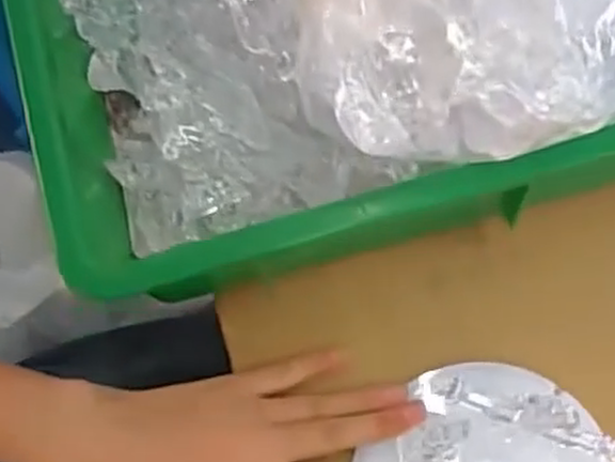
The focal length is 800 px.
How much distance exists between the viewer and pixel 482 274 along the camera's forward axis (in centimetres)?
42.2

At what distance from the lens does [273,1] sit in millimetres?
386

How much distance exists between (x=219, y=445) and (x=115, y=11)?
8.69 inches

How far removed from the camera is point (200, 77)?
15.94 inches

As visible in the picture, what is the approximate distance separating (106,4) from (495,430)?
0.927 feet

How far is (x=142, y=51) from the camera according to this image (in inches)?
17.42

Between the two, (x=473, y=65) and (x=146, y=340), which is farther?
(x=146, y=340)

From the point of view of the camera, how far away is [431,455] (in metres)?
0.38

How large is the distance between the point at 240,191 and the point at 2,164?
0.43 meters

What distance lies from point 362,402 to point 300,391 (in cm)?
3.2

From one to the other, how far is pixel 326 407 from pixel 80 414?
117 millimetres

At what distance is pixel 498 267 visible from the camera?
0.42 m

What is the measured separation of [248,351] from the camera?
409 mm

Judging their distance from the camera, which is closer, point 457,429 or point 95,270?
point 95,270

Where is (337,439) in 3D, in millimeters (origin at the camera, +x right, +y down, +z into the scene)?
(15, 101, 378)

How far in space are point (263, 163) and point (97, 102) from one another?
10.6 cm

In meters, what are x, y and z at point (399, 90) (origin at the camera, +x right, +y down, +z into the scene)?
(0.035, -0.051, 0.301)

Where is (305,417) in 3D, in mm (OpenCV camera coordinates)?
(-1, 91, 381)

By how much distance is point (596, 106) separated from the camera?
0.30 metres

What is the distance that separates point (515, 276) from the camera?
16.54 inches

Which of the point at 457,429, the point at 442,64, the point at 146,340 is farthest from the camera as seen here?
the point at 146,340

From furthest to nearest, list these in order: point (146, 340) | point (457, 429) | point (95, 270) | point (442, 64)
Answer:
1. point (146, 340)
2. point (457, 429)
3. point (95, 270)
4. point (442, 64)
